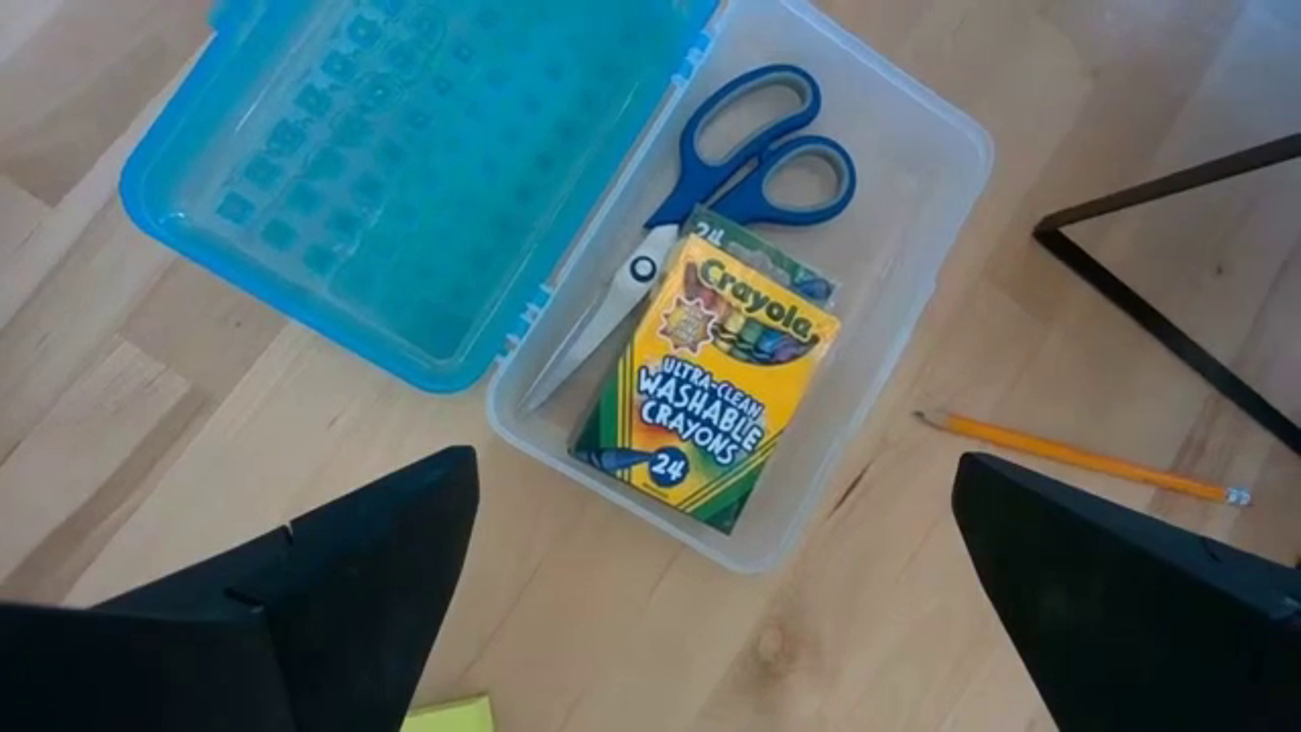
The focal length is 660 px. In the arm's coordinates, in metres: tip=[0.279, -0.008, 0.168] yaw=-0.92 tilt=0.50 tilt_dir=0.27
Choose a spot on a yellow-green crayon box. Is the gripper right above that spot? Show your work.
Yellow-green crayon box: at (702, 393)
Spot straight below the gripper: (608, 465)
Error right in the image ≈ 0.036 m
Error up in the image ≈ 0.028 m
Image right, in the arm's axes = (cos(yaw), sin(yaw)) = (cos(-0.92), sin(-0.92)) = (0.606, -0.796)
Image up, in the arm's axes = (-sin(yaw), cos(yaw)) = (0.796, 0.606)
Move = error right × image right + error up × image up = 0.036 × (0.606, -0.796) + 0.028 × (0.796, 0.606) = (0.044, -0.012) m
Goal = tip + move = (0.279, -0.008) + (0.044, -0.012) = (0.323, -0.020) m
Length of the move = √(0.044² + (-0.012)²) = 0.046 m
Lined up (within 0.02 m)? 0.046 ≥ 0.02, so no
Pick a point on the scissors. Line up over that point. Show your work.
Scissors: at (761, 151)
Spot straight below the gripper: (608, 465)
Error right in the image ≈ 0.070 m
Error up in the image ≈ 0.139 m
Image right, in the arm's axes = (cos(yaw), sin(yaw)) = (cos(-0.92), sin(-0.92)) = (0.606, -0.796)
Image up, in the arm's axes = (-sin(yaw), cos(yaw)) = (0.796, 0.606)
Move = error right × image right + error up × image up = 0.070 × (0.606, -0.796) + 0.139 × (0.796, 0.606) = (0.153, 0.029) m
Goal = tip + move = (0.279, -0.008) + (0.153, 0.029) = (0.432, 0.021) m
Length of the move = √(0.153² + 0.029²) = 0.156 m
Lined up before the move (within 0.02 m)? 0.156 ≥ 0.02, so no
